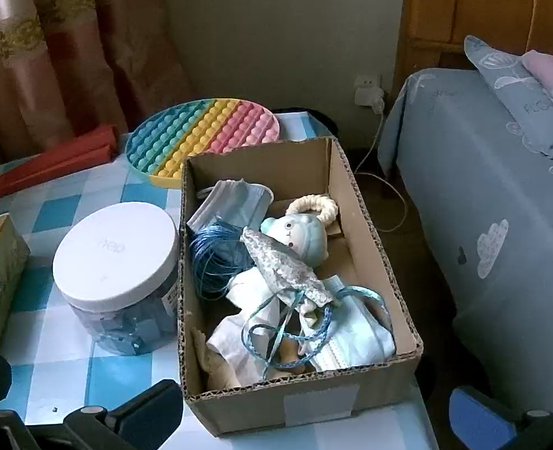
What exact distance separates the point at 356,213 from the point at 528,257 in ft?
1.382

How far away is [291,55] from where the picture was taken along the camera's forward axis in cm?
113.8

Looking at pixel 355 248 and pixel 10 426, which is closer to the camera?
pixel 10 426

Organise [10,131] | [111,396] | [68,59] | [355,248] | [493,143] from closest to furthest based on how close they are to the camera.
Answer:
[111,396] → [355,248] → [68,59] → [10,131] → [493,143]

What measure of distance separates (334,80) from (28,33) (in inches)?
35.77

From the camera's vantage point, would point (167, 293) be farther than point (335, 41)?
No

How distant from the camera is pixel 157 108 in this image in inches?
35.23

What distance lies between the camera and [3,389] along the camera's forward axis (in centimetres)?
13.3

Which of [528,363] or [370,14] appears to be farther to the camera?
[370,14]

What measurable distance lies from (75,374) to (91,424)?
0.763ft

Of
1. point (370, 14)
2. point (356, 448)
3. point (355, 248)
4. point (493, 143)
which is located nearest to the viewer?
point (356, 448)

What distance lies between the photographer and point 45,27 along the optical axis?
54.2cm

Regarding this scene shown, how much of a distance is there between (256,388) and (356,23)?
1.116 meters

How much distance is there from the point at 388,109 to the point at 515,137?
1.716ft

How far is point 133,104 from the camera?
80.7 cm

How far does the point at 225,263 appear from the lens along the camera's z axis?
1.000ft

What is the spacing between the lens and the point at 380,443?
23.0cm

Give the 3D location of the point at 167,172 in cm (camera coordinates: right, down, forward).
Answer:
(-12.0, -6.0, 44.7)

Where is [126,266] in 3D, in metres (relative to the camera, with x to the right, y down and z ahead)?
(-0.100, 0.025, 0.264)

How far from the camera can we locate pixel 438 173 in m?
0.870

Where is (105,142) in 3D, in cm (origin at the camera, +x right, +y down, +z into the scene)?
(-21.7, -11.0, 49.2)

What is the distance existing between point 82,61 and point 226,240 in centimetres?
51.4

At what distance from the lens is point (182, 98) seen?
110.7cm
